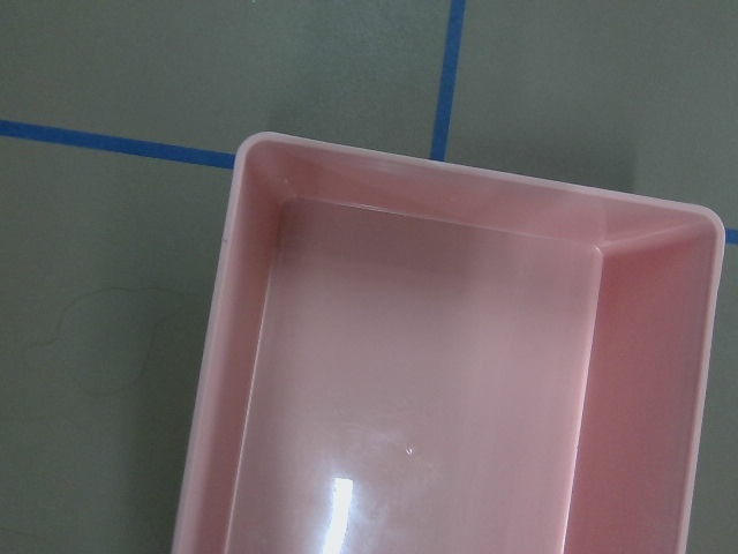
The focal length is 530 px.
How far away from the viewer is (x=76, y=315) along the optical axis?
0.363m

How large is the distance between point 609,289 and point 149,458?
0.339m

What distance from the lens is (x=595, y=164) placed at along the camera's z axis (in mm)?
391

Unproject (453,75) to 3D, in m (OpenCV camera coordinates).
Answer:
(0.061, -0.145, 0.388)

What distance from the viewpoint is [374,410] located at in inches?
14.48

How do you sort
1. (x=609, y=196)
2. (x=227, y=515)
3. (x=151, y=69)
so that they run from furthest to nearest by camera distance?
1. (x=151, y=69)
2. (x=227, y=515)
3. (x=609, y=196)

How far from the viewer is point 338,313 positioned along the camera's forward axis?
37.1 centimetres

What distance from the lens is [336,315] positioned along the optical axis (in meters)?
0.371

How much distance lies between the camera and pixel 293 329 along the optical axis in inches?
14.49

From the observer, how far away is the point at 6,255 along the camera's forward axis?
362mm

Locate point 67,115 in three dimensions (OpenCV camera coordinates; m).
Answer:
(-0.211, -0.111, 0.370)

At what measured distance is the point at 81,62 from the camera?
37.3 cm

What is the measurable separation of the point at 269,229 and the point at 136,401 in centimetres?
14.8

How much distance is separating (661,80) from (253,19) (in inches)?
11.98

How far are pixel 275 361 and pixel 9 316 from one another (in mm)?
182

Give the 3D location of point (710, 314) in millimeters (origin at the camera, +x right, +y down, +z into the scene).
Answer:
(184, 21, 288)

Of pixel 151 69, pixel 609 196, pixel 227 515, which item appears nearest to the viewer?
pixel 609 196

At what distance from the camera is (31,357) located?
36.0cm

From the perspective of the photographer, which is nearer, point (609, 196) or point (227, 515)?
point (609, 196)

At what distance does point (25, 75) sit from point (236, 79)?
0.478 feet

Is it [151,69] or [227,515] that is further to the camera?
[151,69]

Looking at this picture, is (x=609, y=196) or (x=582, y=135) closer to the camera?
(x=609, y=196)

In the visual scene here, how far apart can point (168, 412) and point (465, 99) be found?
0.303 metres
